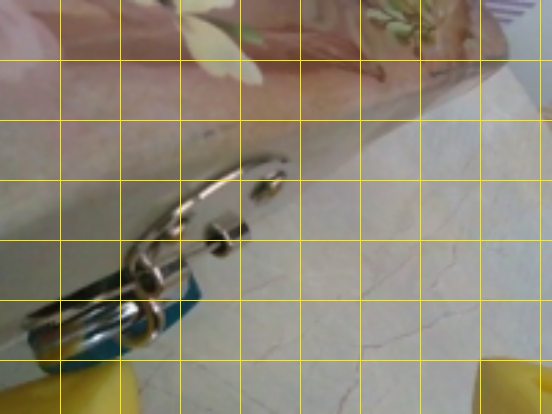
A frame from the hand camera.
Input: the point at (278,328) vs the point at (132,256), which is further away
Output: The point at (278,328).
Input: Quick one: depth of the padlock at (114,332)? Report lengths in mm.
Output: 82 millimetres.
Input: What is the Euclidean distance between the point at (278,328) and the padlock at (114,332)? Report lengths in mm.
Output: 84 millimetres.
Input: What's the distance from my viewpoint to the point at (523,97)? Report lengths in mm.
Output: 485 millimetres.
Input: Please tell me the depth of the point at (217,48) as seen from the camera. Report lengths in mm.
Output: 68 millimetres.
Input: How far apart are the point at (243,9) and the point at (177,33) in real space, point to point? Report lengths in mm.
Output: 14 millimetres.
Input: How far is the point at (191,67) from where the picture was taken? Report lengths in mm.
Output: 64 millimetres.
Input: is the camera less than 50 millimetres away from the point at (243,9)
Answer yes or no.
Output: No.
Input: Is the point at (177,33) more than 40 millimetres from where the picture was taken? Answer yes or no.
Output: Yes.
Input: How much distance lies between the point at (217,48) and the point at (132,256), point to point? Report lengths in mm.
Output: 30 millimetres.
